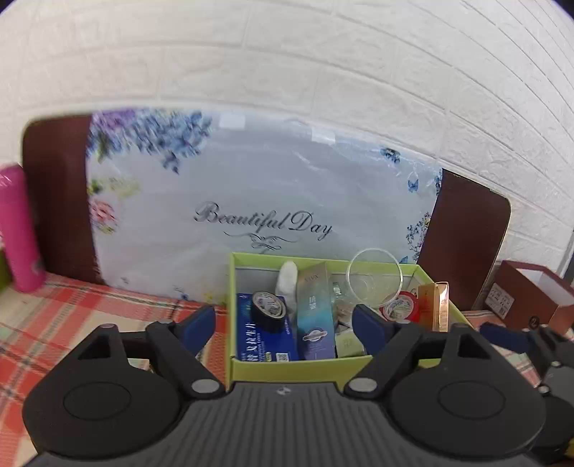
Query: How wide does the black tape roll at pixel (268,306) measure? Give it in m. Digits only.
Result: 0.034
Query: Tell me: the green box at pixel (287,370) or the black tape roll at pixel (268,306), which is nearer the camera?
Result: green box
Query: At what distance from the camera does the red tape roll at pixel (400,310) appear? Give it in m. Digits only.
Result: 0.267
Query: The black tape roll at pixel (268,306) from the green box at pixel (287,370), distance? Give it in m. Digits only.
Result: 0.073
